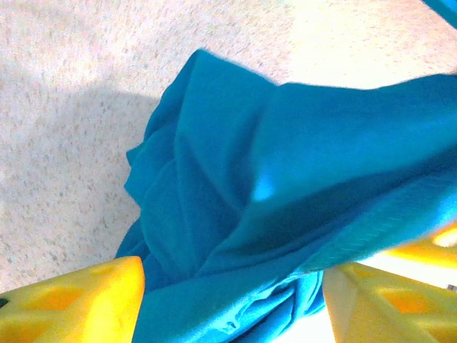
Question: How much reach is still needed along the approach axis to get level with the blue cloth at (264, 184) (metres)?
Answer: 0.008 m

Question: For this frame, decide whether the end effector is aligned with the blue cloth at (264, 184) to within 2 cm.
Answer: No

